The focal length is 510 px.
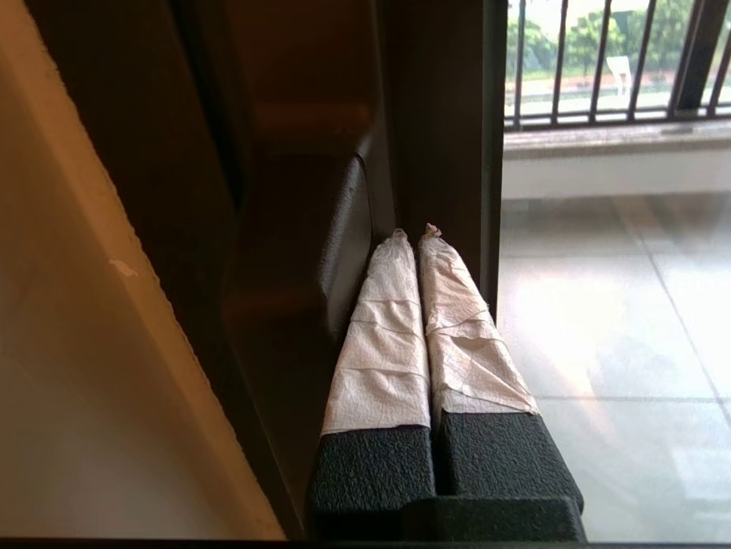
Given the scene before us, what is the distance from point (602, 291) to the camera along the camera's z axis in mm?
1803

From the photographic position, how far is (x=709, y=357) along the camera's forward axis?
1.517 m

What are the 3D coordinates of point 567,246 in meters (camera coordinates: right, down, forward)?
(0.797, -0.107, 1.998)

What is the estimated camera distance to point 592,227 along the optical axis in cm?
204.3

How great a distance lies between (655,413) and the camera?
1402 mm

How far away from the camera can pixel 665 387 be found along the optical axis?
146.1 cm

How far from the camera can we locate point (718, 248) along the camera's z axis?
1.839m

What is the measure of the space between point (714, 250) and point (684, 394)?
0.688 m

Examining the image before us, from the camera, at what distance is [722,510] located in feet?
3.840

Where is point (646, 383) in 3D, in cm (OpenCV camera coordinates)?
(82.8, 32.2, 148.1)

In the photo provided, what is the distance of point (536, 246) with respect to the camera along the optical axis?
2027 millimetres

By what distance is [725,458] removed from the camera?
4.141 ft

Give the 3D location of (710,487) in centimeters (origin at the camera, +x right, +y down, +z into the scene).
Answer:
(84.3, 52.0, 121.6)
